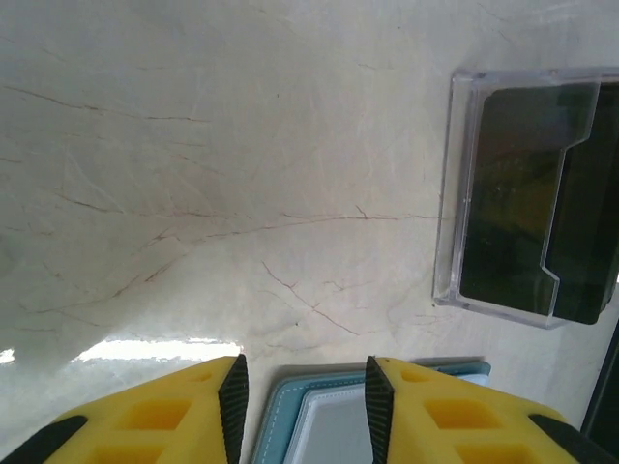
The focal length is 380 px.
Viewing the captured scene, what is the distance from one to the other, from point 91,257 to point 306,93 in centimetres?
7.7

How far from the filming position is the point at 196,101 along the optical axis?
101mm

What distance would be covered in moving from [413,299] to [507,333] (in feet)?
0.360

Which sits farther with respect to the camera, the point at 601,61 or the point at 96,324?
the point at 601,61

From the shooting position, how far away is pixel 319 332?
0.485 ft

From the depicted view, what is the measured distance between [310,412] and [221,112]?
0.371ft

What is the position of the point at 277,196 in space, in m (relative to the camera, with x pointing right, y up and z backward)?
(-0.009, 0.012, -0.122)

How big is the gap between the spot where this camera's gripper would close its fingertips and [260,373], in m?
0.049

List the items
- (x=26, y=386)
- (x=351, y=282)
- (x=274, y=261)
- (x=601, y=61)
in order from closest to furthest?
(x=26, y=386), (x=274, y=261), (x=351, y=282), (x=601, y=61)

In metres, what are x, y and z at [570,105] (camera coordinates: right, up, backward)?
(0.101, 0.048, -0.142)

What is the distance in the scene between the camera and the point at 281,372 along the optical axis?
0.467 ft

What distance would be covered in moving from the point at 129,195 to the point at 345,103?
0.075 metres

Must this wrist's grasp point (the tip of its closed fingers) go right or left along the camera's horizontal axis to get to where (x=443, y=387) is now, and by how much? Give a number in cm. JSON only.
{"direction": "right", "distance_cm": 2.6}

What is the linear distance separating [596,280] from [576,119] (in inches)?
2.46

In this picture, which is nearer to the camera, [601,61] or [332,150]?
[332,150]

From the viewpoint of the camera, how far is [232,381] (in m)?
0.076

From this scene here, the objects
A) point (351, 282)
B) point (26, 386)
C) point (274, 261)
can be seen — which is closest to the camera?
point (26, 386)

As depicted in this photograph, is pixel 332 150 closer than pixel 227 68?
No

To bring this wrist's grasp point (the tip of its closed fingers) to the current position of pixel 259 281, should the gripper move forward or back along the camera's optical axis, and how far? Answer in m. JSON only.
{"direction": "forward", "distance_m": 0.034}

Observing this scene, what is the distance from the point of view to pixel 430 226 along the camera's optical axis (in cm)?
17.1

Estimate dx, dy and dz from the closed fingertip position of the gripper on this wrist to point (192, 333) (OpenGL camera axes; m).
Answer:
(-0.035, 0.004, -0.025)

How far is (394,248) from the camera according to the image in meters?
0.160

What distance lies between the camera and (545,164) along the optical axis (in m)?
0.149

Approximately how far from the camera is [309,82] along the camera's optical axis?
0.118 m

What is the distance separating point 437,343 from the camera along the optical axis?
19.9cm

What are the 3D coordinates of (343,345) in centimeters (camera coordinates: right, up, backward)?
(1.7, -4.7, -15.8)

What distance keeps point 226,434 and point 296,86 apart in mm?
95
